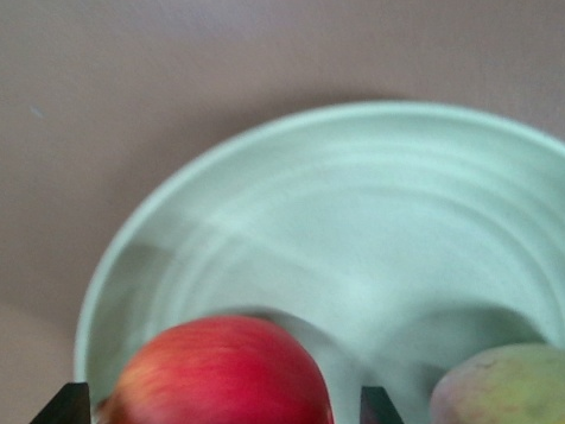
Prompt: How far would my fingertips travel in a straight line to get to the peach?
Response: 10.1 cm

Prompt: distance left right from fingers to the red apple?
Response: 0.1 cm to the left

Prompt: Estimate depth: the red apple.
Response: 13.9 cm

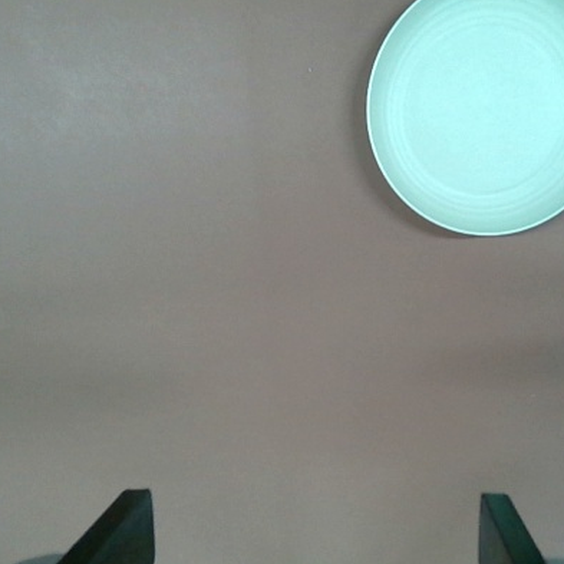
Prompt: How far would my fingertips travel in a straight line to get to the green plate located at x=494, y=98?
Response: 44.7 cm

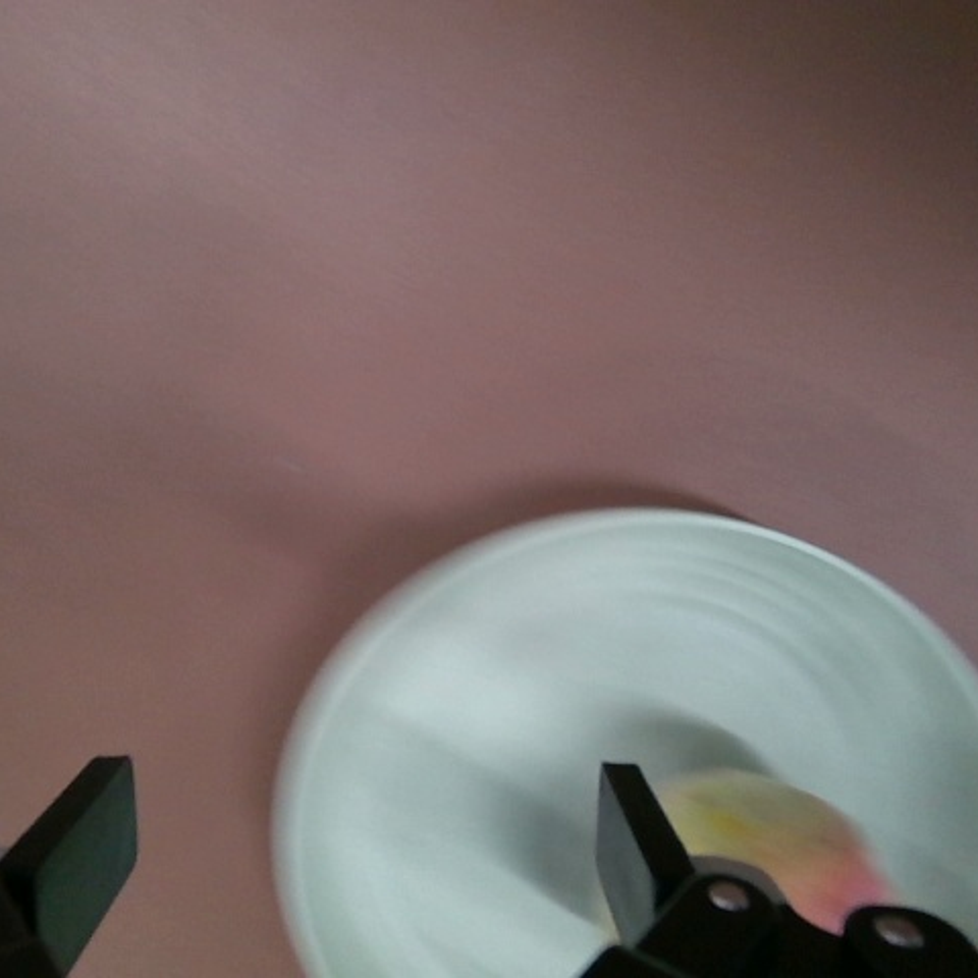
Prompt: How far would my fingertips travel in a straight line to get to the peach located at x=765, y=836?
Response: 12.3 cm

